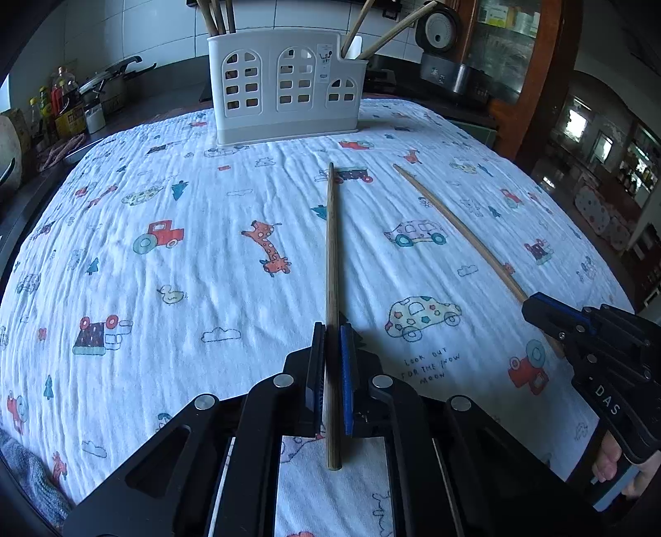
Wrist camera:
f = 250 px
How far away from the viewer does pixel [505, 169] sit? Approximately 12.7 inches
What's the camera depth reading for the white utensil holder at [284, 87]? Approximately 9.3 inches
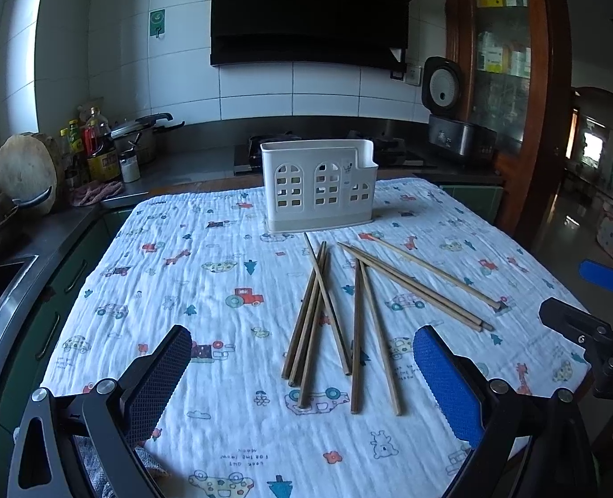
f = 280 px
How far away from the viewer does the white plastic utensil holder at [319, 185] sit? Approximately 17.0 inches
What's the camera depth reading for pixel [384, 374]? Approximately 9.4 inches
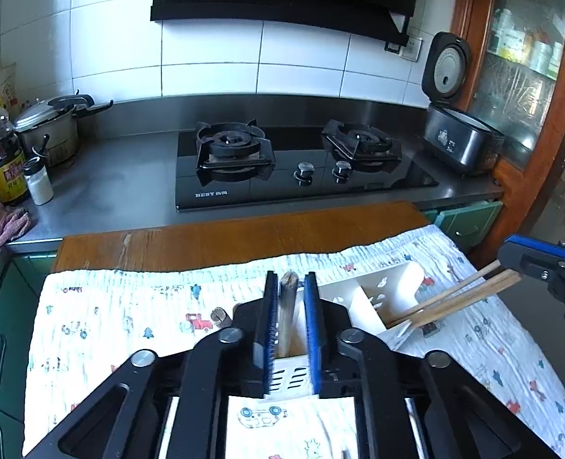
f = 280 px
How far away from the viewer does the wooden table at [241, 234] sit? Approximately 20.1 inches
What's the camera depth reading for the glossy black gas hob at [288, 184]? Approximately 26.6 inches
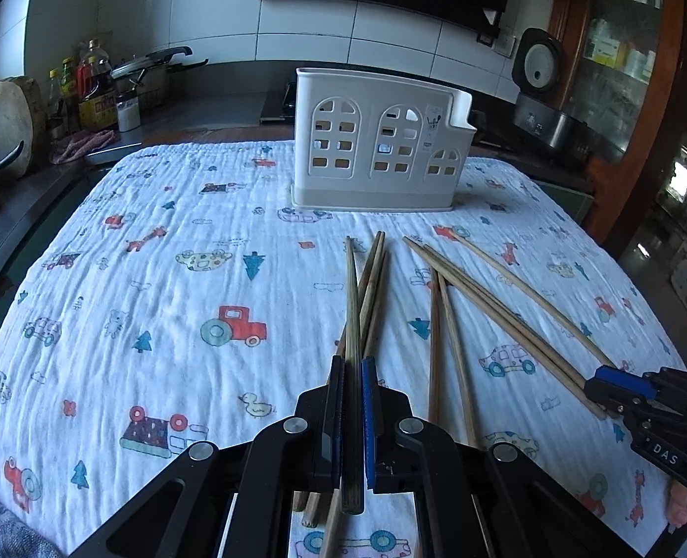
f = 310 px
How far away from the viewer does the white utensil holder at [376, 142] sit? Approximately 10.8 inches
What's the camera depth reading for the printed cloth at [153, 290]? Approximately 8.2 inches
